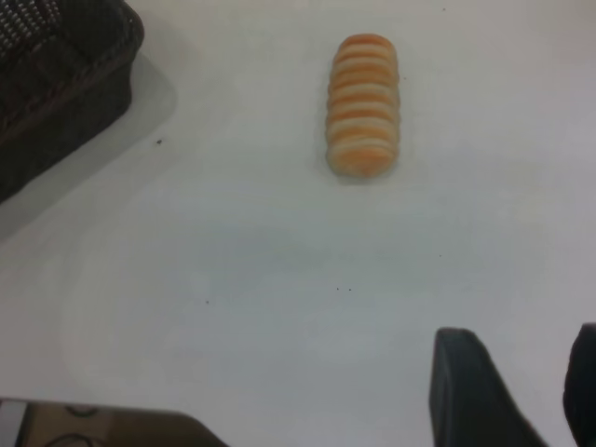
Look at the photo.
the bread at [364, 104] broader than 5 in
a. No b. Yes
a

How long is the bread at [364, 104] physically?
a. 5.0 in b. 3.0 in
a

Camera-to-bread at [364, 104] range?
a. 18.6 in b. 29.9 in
a

